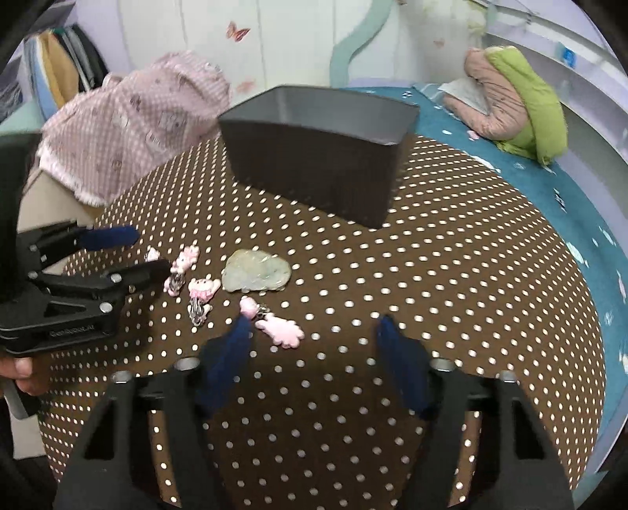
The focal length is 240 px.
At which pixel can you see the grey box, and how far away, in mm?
(322,157), 145 mm

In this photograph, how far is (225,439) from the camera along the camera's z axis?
0.305 ft

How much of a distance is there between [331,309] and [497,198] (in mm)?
203

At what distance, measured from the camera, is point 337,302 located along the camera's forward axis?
13.9 centimetres

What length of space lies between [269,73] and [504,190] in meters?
1.350

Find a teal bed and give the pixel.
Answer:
(550, 189)

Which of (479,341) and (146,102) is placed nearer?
(479,341)

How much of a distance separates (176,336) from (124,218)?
0.167 meters

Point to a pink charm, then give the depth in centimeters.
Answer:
(280,329), 12.4 centimeters

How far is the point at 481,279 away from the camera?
0.459 ft

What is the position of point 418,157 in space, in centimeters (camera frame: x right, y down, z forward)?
(11.3, -10.5, 22.8)

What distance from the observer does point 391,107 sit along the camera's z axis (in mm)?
173

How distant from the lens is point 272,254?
16.2cm

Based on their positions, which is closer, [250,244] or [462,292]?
[462,292]

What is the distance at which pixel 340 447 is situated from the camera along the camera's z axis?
91 millimetres

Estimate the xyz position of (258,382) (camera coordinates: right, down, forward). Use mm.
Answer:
(-29, 67, 113)

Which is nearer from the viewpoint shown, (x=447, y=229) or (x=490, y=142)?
(x=447, y=229)

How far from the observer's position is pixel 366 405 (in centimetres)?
10.3

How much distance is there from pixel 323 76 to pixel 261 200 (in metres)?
1.360

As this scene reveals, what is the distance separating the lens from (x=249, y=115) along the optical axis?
184mm
